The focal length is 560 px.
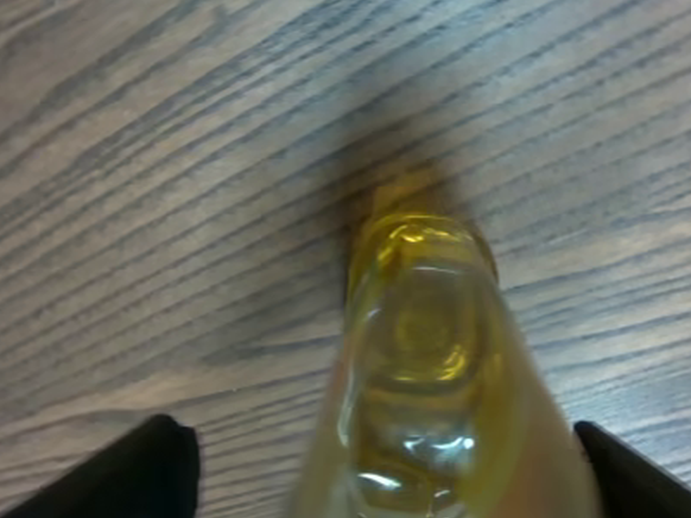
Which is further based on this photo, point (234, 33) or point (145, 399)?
point (145, 399)

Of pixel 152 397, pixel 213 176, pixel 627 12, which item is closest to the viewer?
pixel 627 12

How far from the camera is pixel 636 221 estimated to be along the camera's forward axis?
169 mm

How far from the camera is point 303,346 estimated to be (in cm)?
19.3

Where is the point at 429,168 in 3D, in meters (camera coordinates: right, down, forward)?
(0.026, -0.028, 0.172)

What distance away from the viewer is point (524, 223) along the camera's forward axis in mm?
173

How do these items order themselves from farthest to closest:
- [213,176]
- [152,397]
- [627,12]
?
[152,397] > [213,176] > [627,12]

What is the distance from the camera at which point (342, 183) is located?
0.580 feet

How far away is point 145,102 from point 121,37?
0.02 m

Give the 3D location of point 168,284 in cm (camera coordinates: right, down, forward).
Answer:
(-6.0, 0.8, 19.3)

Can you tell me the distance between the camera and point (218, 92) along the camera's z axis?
17.4 centimetres

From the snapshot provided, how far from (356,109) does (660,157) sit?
3.65 inches

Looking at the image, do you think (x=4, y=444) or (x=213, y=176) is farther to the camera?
(x=4, y=444)

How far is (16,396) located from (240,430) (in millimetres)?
85

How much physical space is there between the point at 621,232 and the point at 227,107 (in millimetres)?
128

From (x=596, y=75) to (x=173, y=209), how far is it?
0.14 metres

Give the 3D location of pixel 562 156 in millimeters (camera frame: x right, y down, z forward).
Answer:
(66, -31, 166)

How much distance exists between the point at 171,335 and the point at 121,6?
0.11 m

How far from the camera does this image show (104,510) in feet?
0.23

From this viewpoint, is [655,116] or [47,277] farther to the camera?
[47,277]

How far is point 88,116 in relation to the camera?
0.18 m

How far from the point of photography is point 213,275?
190mm

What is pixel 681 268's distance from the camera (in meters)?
0.17
